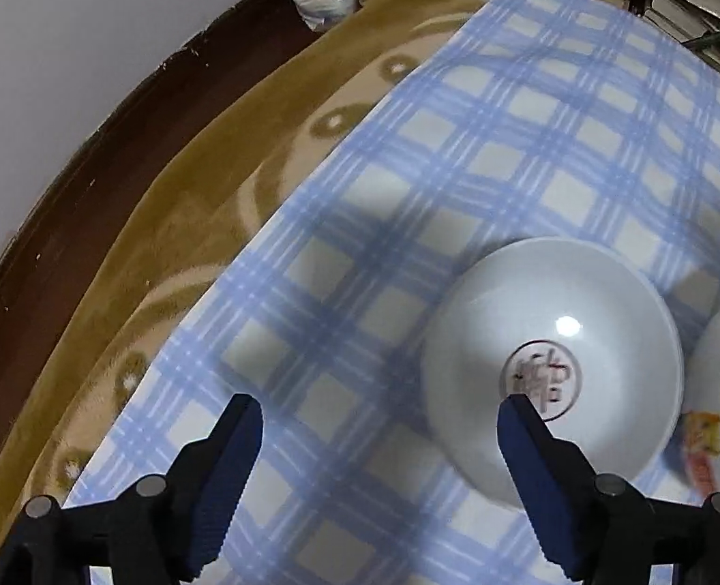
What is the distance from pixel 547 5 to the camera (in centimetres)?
29.9

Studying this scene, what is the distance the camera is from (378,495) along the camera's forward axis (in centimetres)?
18.2

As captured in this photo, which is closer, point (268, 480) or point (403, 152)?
point (268, 480)

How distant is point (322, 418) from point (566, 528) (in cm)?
14.9

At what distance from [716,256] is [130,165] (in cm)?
101.1

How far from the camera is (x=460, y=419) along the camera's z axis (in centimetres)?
17.3

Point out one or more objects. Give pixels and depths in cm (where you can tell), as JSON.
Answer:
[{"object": "brown blanket", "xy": [222, 202]}, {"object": "red emblem", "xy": [550, 373], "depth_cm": 18.7}, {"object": "blue checked cloth", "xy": [522, 174], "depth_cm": 22.8}]

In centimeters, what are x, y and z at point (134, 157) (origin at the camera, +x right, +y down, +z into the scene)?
(-51.8, -30.7, 82.8)

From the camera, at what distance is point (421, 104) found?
260mm

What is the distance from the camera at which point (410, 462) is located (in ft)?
0.612

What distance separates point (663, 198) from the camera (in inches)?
8.39

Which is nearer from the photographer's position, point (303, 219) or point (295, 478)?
point (295, 478)

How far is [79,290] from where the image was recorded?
74.5cm

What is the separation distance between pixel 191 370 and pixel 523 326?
0.562 ft

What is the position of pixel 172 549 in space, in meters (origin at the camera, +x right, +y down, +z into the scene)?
(-0.035, 0.047, 0.061)

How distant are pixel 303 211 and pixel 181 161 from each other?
19.8cm

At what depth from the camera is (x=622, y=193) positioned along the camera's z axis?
0.705 ft

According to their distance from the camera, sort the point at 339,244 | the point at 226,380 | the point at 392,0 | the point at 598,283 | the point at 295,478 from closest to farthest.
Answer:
the point at 598,283 → the point at 295,478 → the point at 226,380 → the point at 339,244 → the point at 392,0
